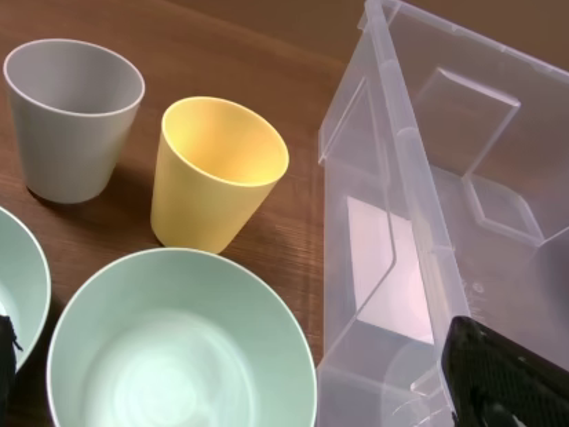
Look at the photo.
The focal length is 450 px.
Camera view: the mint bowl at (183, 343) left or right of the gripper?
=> Left
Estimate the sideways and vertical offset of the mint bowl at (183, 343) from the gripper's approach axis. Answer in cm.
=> 2.6 centimetres to the left, 11.8 centimetres down
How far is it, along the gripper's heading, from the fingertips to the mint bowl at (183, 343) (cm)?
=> Roughly 11.1 centimetres
